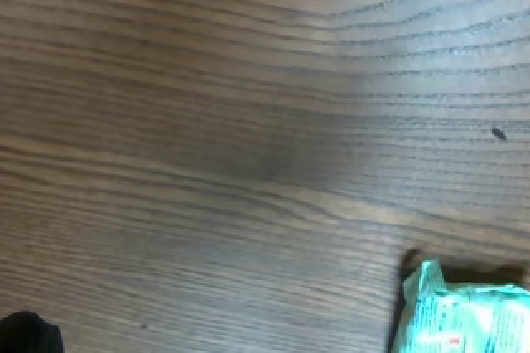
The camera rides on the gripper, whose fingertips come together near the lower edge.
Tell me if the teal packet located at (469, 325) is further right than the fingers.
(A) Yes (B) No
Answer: (A)
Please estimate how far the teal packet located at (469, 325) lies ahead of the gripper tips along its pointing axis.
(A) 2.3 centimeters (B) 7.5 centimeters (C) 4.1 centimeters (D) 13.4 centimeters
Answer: (D)
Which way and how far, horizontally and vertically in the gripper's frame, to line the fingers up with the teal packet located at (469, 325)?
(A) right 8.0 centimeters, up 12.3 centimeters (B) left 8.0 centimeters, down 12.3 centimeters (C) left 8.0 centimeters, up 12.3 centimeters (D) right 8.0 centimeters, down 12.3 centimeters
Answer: (D)
